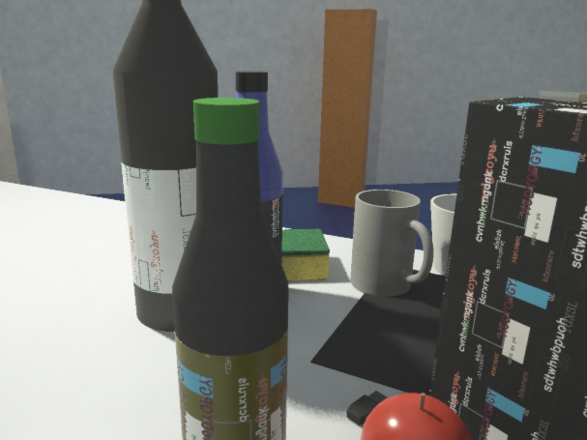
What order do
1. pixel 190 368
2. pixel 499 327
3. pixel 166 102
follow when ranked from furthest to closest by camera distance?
1. pixel 166 102
2. pixel 499 327
3. pixel 190 368

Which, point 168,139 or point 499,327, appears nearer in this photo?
point 499,327

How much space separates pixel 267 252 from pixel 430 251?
0.29m

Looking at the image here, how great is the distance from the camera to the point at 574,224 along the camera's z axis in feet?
0.85

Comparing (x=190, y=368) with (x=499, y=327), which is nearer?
(x=190, y=368)

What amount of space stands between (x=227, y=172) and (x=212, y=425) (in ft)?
0.43

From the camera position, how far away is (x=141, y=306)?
0.47 m

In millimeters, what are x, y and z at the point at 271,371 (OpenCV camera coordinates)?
(-11, 77, 253)

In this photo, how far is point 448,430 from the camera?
276 mm

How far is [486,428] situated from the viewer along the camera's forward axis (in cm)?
32.7

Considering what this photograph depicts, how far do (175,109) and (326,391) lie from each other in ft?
0.83

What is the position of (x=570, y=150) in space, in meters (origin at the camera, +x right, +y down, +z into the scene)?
(0.140, -0.035, 0.254)

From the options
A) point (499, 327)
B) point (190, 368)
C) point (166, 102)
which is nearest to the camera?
point (190, 368)

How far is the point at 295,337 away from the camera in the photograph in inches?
18.27

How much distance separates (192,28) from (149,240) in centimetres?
18.4

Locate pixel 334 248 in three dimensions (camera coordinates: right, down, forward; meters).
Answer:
(0.054, 0.038, 0.669)

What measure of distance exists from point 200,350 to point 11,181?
4.590 ft

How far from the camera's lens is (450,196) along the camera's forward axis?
0.62 metres

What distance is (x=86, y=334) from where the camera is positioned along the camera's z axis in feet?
1.51

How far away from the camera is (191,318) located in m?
0.24

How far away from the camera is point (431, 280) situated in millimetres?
578

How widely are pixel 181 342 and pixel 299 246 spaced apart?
332 mm
